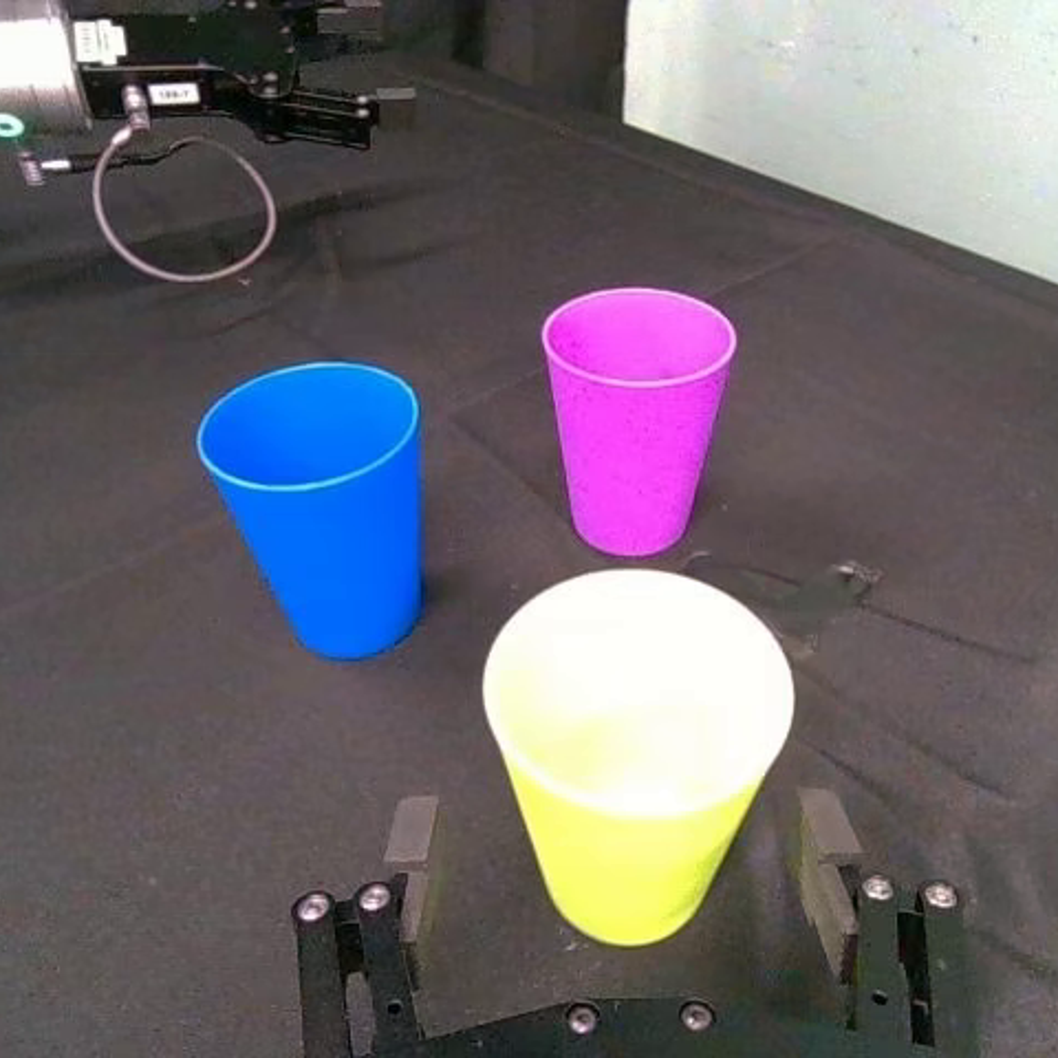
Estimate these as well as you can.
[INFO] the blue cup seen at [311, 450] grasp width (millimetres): 56
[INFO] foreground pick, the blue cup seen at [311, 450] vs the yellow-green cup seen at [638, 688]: yellow-green cup
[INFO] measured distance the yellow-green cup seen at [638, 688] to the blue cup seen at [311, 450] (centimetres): 14.0
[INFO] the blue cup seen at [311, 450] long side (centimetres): 9.3
